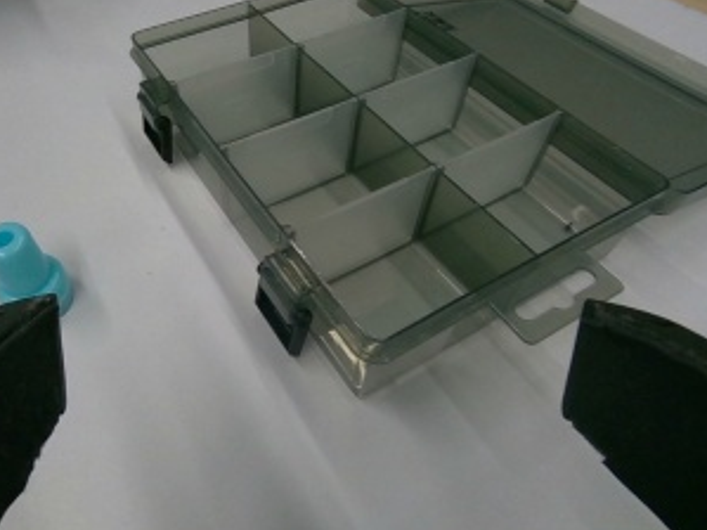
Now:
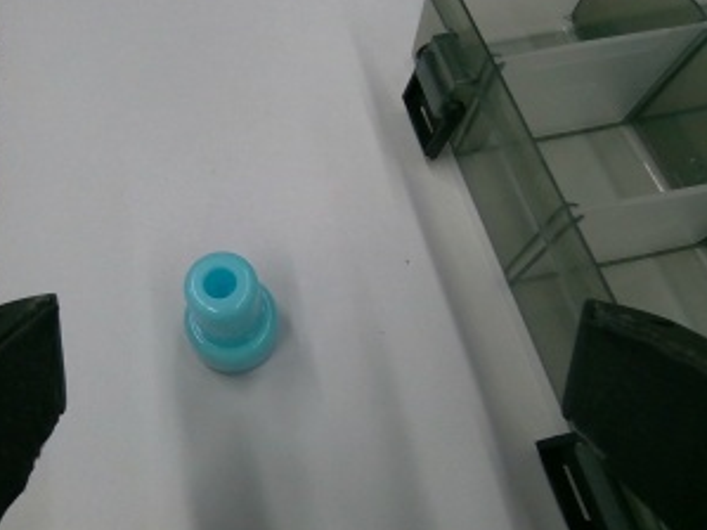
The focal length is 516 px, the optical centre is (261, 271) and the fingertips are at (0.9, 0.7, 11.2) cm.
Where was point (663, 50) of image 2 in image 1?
[280, 65]
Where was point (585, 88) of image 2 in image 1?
[245, 99]
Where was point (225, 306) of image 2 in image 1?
[7, 250]
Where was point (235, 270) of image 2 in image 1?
[13, 230]
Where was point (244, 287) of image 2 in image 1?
[19, 238]
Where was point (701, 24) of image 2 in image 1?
[289, 46]
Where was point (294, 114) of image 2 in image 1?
[71, 160]
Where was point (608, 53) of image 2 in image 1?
[243, 70]
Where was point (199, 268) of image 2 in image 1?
out of view
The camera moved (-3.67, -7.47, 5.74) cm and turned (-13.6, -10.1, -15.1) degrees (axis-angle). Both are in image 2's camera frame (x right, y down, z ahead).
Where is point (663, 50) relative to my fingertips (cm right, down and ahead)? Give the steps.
Same point in image 1: (280, 65)
Lens distortion: small
With the camera's turn undone = (280, 65) rotated by (13.6, 10.1, 15.1) degrees = (462, -76)
Shift in x = 462 - 663 = -201 px
Pixels from centre = 462 - 261 = 201 px
Depth = (focal length × move right - pixels from centre × move ahead) / shift = (516 × (-3.67) - 201 × 5.74) / (-201) = (-1893.72 - 1153.74) / (-201) = -3047.46 / (-201) = 15.2 cm
Right of the camera = (x - centre x) × depth / focal length = (663 - 261) × 15.2 / 516 = 11.8 cm
Down from the camera = (y - centre y) × depth / focal length = (50 - 271) × 15.2 / 516 = -6.5 cm
Offset = (right, down, depth) - fingertips = (11.8, -6.5, 15.2) - (0.9, 0.7, 11.2) = (10.9, -7.2, 4.0) cm
Would the fingertips close on that exact spot? no
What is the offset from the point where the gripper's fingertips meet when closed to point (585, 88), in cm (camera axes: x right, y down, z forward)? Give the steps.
Same point in image 1: (245, 99)
Lens distortion: small
With the camera's turn undone = (245, 99) rotated by (13.6, 10.1, 15.1) degrees = (409, -41)
Shift in x = 409 - 585 = -176 px
Pixels from centre = 409 - 261 = 148 px
Depth = (focal length × move right - pixels from centre × move ahead) / shift = (516 × (-3.67) - 148 × 5.74) / (-176) = (-1893.72 - 849.52) / (-176) = -2743.24 / (-176) = 15.6 cm
Right of the camera = (x - centre x) × depth / focal length = (585 - 261) × 15.6 / 516 = 9.8 cm
Down from the camera = (y - centre y) × depth / focal length = (88 - 271) × 15.6 / 516 = -5.5 cm
Offset = (right, down, depth) - fingertips = (9.8, -5.5, 15.6) - (0.9, 0.7, 11.2) = (8.9, -6.2, 4.4) cm
Would the fingertips close on that exact spot? no
